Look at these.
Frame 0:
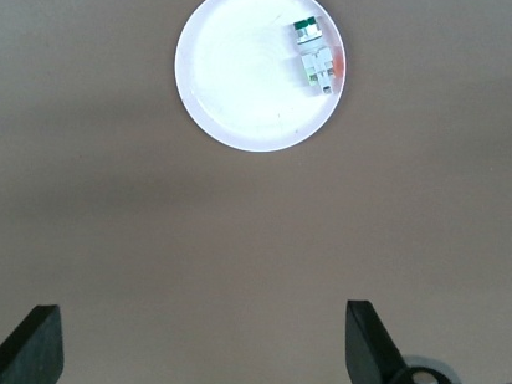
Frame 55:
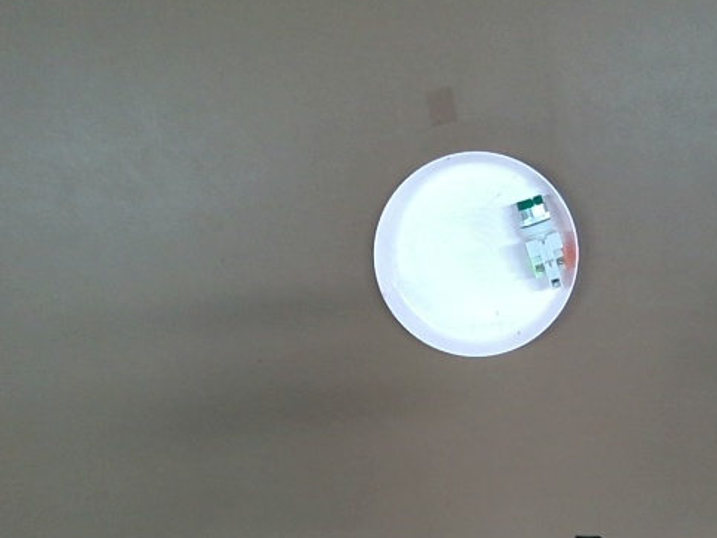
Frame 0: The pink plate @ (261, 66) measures 18.8 cm across.
